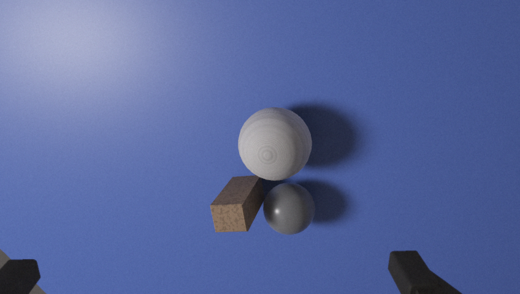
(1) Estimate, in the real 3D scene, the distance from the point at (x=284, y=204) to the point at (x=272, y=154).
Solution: 5.1 cm.
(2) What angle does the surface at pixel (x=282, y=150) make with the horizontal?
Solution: 23 deg.
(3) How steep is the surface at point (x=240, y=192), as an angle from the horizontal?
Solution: 90 deg.
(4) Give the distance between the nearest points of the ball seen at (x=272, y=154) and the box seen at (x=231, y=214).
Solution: 1.4 cm.
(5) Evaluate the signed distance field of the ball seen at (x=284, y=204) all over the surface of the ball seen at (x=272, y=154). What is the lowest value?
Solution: 0.9 cm.
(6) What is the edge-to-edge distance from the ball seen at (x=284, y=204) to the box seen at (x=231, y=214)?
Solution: 0.4 cm.
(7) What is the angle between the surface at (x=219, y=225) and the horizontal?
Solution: 0 deg.
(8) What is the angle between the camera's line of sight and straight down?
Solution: 22 deg.
